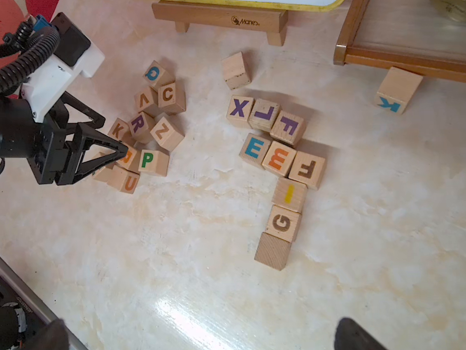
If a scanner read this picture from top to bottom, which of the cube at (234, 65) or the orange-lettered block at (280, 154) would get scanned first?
The cube.
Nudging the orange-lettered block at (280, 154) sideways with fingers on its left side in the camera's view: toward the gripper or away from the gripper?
Away from the gripper.
